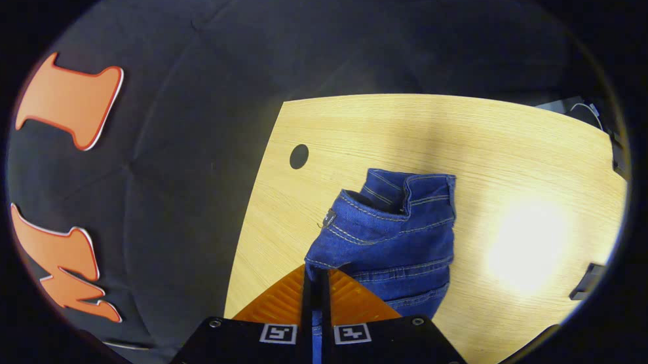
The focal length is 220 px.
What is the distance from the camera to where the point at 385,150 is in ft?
0.984

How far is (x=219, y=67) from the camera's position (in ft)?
1.093

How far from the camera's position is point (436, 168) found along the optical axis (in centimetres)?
24.3

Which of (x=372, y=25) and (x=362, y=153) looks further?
(x=372, y=25)

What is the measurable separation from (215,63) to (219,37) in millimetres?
70

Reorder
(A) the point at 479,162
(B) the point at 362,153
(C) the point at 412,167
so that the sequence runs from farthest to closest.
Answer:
(B) the point at 362,153, (C) the point at 412,167, (A) the point at 479,162

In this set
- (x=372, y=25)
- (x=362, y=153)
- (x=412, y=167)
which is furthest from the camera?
(x=372, y=25)

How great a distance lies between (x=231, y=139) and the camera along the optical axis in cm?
42.8

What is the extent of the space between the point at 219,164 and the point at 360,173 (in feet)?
0.998

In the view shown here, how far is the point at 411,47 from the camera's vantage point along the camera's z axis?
48.3 cm

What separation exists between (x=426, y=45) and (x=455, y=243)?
2.158ft

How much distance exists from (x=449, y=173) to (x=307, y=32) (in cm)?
47.5

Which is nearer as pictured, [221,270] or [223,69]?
[223,69]

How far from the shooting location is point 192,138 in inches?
13.72

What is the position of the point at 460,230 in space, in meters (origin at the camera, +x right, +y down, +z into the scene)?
(0.160, 0.065, 0.203)

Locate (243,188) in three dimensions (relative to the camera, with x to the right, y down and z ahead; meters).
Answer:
(-0.199, 0.018, 0.493)

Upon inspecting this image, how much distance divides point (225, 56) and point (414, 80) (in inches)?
22.35

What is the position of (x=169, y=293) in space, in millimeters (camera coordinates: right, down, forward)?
(-392, 332, 358)

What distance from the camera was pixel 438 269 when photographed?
166mm

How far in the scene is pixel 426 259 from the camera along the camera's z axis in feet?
0.547

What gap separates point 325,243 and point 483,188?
0.651ft

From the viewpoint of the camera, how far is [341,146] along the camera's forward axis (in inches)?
14.10
